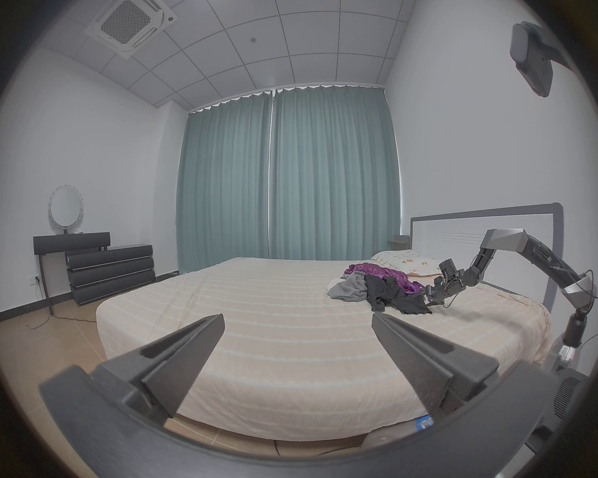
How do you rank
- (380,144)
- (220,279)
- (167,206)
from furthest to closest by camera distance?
(167,206) → (380,144) → (220,279)

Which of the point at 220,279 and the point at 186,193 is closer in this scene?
the point at 220,279

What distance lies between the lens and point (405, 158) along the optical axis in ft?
5.198

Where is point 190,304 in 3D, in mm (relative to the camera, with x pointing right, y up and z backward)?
(-467, -284, -591)

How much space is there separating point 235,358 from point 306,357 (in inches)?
7.30

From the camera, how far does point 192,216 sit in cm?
218.2

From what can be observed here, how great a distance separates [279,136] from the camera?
6.362 ft

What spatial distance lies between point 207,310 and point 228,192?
6.137 ft

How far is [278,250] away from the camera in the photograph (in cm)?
202.4

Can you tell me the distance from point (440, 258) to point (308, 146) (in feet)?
6.243

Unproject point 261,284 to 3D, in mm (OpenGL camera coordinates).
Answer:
(-216, -267, -901)

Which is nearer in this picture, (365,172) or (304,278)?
(304,278)

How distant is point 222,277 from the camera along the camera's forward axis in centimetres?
100.5

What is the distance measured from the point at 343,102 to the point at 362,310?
2.541 metres

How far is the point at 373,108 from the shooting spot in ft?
5.741

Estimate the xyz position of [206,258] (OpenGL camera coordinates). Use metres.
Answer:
(-1.370, -0.297, -2.186)

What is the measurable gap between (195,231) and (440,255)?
2.954m

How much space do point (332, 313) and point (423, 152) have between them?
1.697m

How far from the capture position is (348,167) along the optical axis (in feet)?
6.117

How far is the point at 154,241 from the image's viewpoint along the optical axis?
1.852 metres

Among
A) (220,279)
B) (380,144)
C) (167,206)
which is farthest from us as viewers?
(167,206)

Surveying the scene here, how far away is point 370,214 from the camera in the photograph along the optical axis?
6.214ft
